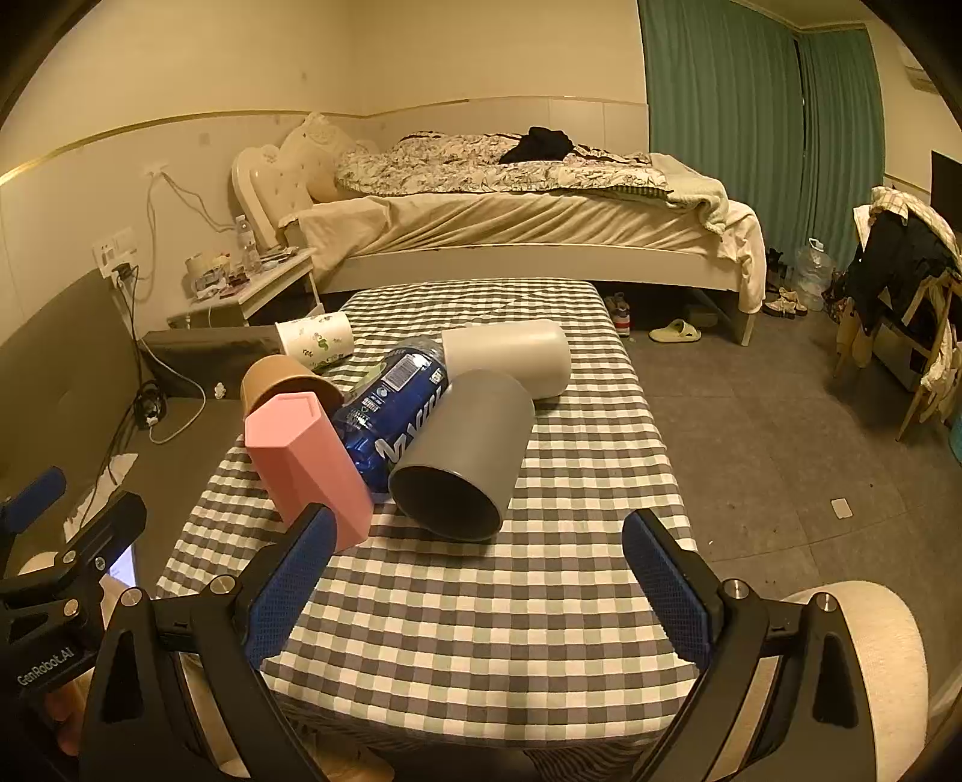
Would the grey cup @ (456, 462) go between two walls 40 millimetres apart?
No
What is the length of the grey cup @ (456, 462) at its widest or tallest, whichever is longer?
Around 114 millimetres
